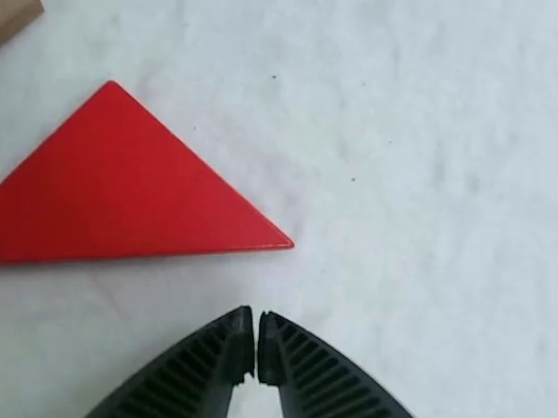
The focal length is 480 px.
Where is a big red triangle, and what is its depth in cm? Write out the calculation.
Pixel: (107, 190)
Endpoints: (106, 82), (116, 258)
Apparent span = sqrt((116 - 106)**2 + (258 - 82)**2) = 176 px
Real span ~ 4.8 cm
Depth = focal length * real span / apparent span = 480 * 4.8 / 176 = 13.1 cm
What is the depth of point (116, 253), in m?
0.13
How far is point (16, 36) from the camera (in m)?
0.14
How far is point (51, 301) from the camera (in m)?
0.13
